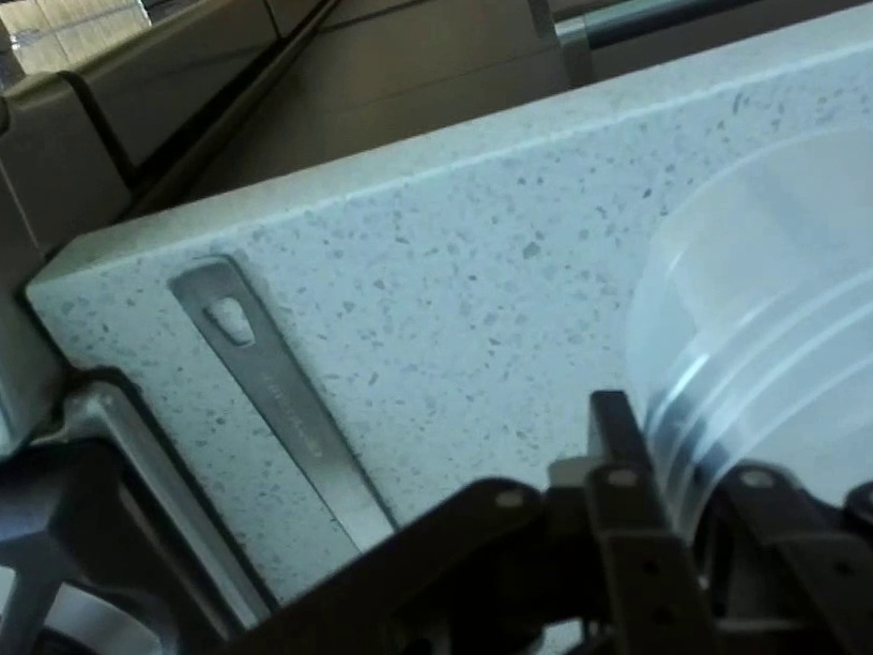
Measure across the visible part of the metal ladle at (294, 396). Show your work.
Real size ≈ 2.0 cm
Edges: (262, 418), (313, 385)
Size in pixels = √((313 − 262)² + (418 − 385)²) = 61 px
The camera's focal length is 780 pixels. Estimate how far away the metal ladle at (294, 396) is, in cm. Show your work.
Distance = focal length × real size / size in pixels = 780 × 2.0 / 61 = 25.6 cm
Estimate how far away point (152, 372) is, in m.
0.243
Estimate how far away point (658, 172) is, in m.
0.217
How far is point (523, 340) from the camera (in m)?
0.243
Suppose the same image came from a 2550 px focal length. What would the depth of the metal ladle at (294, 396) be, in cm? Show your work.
Distance = focal length × real size / size in pixels = 2550 × 2.0 / 61 = 83.6 cm
